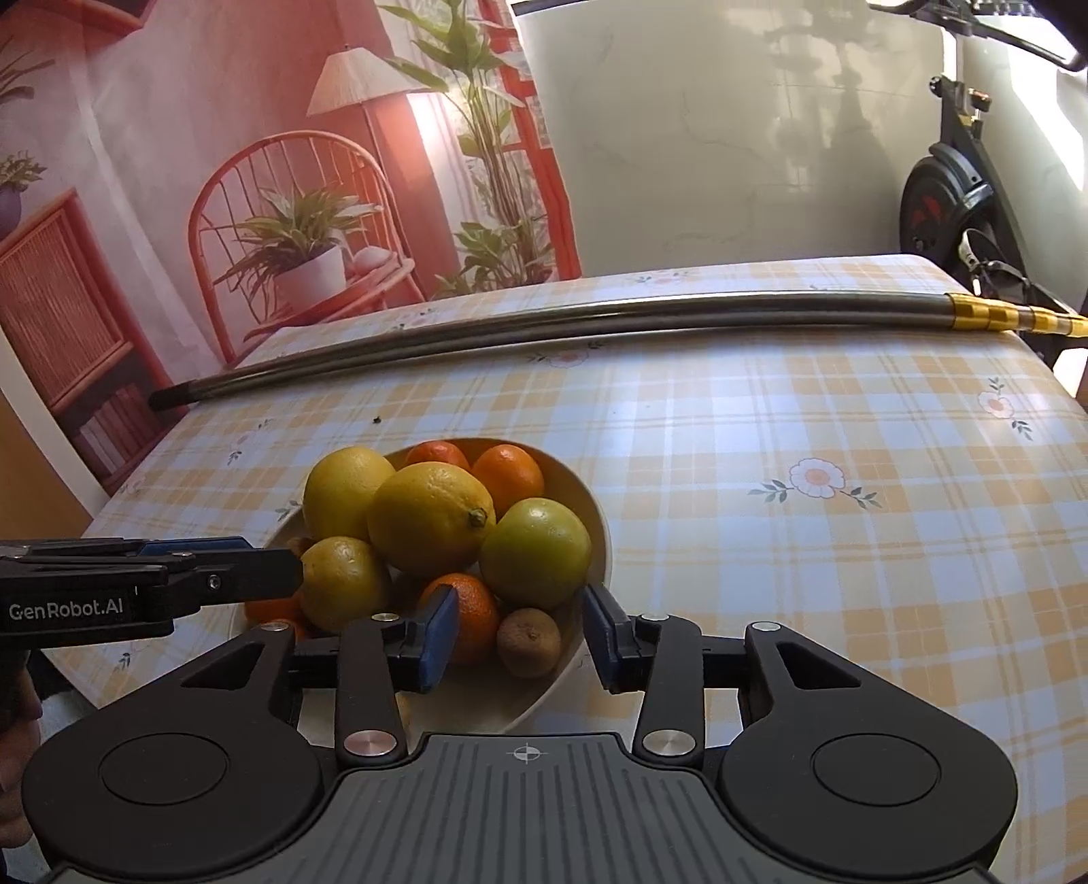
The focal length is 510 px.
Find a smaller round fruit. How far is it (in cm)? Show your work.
Location: (530, 642)
Edge pixels: (496, 643), (561, 643)
Size in the image = 561 - 496 = 65 px
True size ≈ 2.5 cm
Depth = focal length × true size / size in the image = 510 × 2.5 / 65 = 19.6 cm
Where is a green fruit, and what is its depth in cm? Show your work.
Location: (534, 559)
Edge pixels: (502, 599), (574, 514)
Size in the image = √((574 - 502)² + (599 - 514)²) = 111 px
True size ≈ 4.6 cm
Depth = focal length × true size / size in the image = 510 × 4.6 / 111 = 21.1 cm
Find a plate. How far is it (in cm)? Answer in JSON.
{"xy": [485, 698], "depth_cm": 19.3}
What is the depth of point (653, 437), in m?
0.295
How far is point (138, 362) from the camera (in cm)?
63.3
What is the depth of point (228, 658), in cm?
7.4
